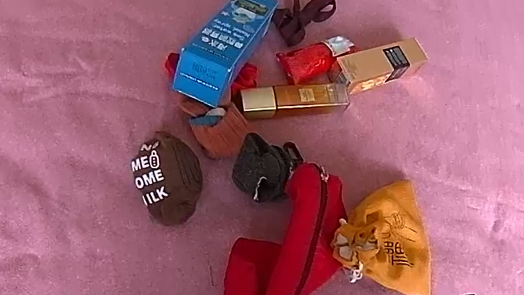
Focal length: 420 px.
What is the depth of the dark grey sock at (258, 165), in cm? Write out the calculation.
Physical size: about 5.2 cm
Opposite edges: (237, 157), (290, 179)
Size in pixels = sqrt((290 - 237)^2 + (179 - 157)^2) = 57 px
Distance from the camera = focal length * physical size / size in pixels = 420 * 5.2 / 57 = 38.3 cm
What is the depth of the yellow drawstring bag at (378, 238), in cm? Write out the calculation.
Physical size: about 9.1 cm
Opposite edges: (370, 193), (388, 289)
Size in pixels = sqrt((388 - 370)^2 + (289 - 193)^2) = 98 px
Distance from the camera = focal length * physical size / size in pixels = 420 * 9.1 / 98 = 39.0 cm
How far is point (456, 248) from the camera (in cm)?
44.5
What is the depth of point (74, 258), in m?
0.352
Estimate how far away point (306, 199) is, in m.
0.358
